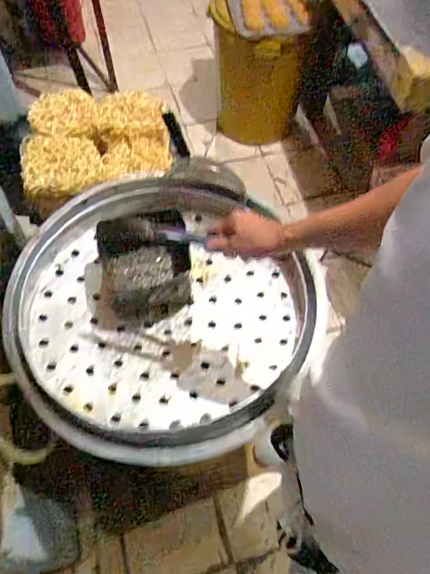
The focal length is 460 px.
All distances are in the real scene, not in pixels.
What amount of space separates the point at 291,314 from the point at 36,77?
2133 mm

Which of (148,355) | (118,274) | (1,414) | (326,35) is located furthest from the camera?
(326,35)

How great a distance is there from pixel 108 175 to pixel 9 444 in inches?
26.18

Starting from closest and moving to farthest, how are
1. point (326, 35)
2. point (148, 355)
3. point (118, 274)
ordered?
point (148, 355), point (118, 274), point (326, 35)

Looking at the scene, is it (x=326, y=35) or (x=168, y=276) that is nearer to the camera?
(x=168, y=276)

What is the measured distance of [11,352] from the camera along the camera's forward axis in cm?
86.9

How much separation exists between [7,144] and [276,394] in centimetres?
148.1

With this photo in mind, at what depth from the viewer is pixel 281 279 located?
40.72 inches

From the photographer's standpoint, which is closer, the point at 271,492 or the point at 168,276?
the point at 168,276

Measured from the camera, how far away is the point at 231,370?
89.9 cm

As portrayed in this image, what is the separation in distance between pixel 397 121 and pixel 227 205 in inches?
42.00

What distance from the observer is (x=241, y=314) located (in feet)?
3.240

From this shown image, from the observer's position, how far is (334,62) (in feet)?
7.030

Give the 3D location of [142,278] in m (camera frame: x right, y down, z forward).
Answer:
(-0.163, -0.019, 1.021)

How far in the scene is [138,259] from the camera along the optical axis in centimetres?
103.2

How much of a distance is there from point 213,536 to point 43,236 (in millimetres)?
972

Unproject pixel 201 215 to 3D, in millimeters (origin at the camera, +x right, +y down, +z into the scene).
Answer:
(-32, -170, 1087)

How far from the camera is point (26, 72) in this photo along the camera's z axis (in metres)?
2.255

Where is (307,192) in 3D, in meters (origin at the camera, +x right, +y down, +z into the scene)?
(0.440, -0.449, 2.184)

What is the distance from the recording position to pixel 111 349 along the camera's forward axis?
0.923m

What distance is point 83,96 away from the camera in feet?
4.005

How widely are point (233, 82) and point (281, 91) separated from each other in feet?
0.978

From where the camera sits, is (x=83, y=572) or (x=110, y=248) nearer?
(x=110, y=248)
